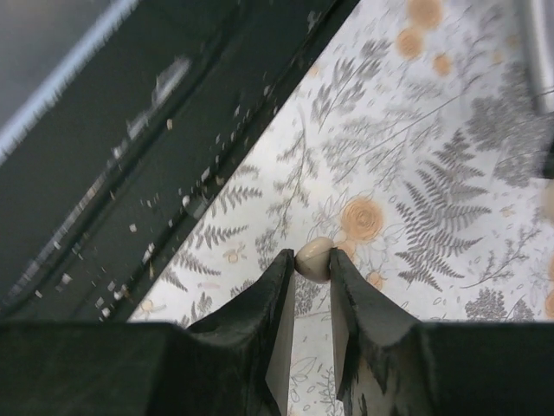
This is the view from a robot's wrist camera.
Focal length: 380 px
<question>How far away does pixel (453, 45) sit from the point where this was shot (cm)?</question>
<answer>35.7</answer>
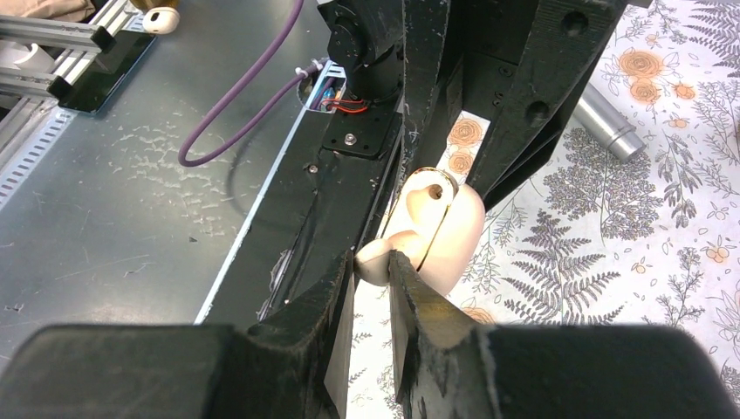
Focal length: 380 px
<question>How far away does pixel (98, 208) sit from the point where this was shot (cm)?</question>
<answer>45.7</answer>
